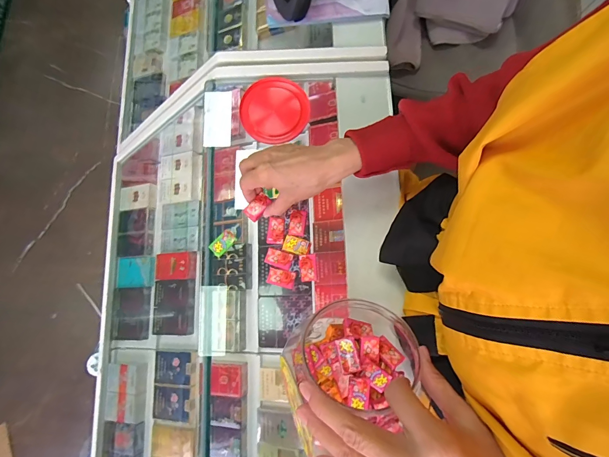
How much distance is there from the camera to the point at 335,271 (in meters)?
0.549

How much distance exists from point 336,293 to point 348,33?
1.376ft

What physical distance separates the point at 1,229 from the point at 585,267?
1764mm

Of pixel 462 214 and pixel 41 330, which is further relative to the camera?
pixel 41 330

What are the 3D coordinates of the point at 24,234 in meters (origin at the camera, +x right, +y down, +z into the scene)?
(-1.123, 0.024, 1.277)

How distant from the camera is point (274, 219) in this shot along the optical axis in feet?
1.413

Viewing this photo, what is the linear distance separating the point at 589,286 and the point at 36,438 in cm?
161.9

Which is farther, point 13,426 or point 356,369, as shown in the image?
point 13,426

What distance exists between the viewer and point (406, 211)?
1.321ft

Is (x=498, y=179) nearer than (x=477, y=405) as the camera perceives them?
Yes

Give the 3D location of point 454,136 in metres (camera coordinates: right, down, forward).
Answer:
(0.162, -0.099, 0.344)

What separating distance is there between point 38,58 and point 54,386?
53.86 inches

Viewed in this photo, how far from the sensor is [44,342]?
1.212 metres

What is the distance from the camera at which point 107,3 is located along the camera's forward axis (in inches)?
58.18

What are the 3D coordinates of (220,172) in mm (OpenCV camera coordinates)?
(-175, -117, 664)

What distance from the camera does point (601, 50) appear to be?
6.16 inches

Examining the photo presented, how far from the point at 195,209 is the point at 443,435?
59.3 centimetres

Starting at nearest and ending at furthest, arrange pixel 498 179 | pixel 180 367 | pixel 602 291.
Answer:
pixel 602 291 < pixel 498 179 < pixel 180 367

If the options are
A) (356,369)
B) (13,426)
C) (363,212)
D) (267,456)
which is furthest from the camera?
(13,426)

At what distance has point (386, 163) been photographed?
0.365m

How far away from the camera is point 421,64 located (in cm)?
94.1

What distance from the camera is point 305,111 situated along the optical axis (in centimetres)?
46.9

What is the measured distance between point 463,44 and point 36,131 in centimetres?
167.1
